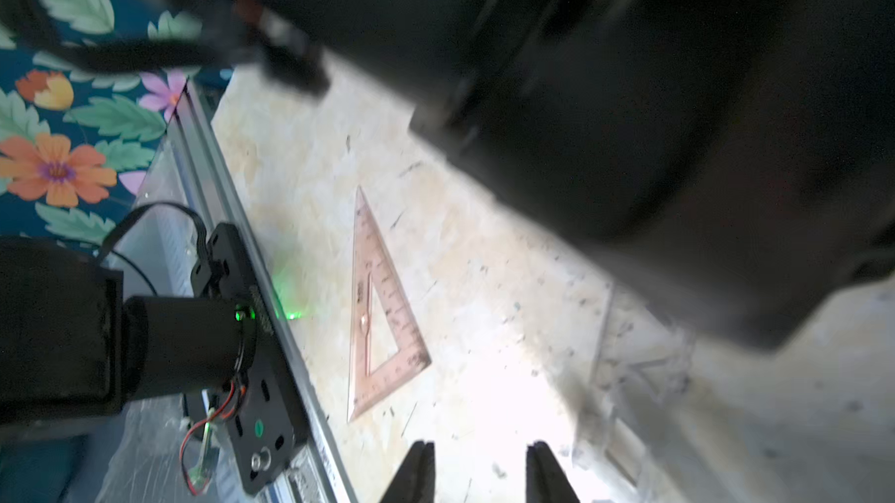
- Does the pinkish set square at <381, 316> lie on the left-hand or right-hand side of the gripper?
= left
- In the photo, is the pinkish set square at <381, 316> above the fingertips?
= yes
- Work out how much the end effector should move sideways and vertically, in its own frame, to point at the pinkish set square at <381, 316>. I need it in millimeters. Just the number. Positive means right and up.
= -55, -21
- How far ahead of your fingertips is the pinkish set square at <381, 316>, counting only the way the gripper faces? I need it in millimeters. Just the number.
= 99
